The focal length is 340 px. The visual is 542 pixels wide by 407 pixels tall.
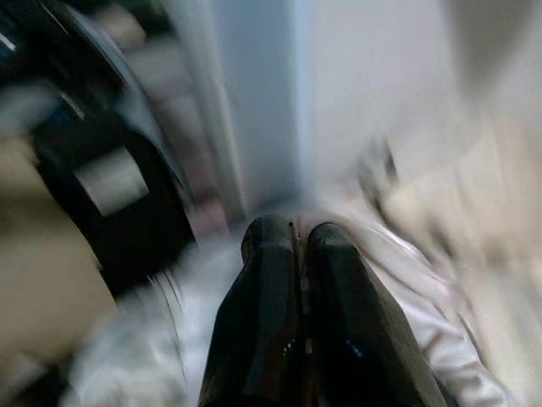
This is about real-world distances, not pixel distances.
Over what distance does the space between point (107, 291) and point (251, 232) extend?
0.422m

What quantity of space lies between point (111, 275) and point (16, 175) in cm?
16.1

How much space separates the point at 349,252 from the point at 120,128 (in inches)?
14.36

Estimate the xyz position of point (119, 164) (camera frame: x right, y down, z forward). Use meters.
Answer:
(-0.171, -0.042, 0.388)

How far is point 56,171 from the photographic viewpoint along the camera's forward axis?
1.169ft

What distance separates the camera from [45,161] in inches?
13.73

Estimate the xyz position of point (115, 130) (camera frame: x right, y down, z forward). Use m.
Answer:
(-0.171, -0.078, 0.375)

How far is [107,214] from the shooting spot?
399 mm

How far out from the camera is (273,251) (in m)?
0.074

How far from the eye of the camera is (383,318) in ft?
0.197

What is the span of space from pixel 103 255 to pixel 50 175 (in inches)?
4.54

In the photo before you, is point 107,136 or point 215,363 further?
point 107,136

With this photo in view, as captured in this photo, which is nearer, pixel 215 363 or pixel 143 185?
pixel 215 363

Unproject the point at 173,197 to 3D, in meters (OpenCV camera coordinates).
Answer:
(-0.123, -0.004, 0.433)

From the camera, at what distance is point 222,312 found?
0.066 m

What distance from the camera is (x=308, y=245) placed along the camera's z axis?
85 millimetres

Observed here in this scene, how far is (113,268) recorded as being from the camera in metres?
0.429

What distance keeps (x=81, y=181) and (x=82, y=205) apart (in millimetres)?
30

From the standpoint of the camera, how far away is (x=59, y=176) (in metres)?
0.360

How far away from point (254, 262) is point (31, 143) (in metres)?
0.363
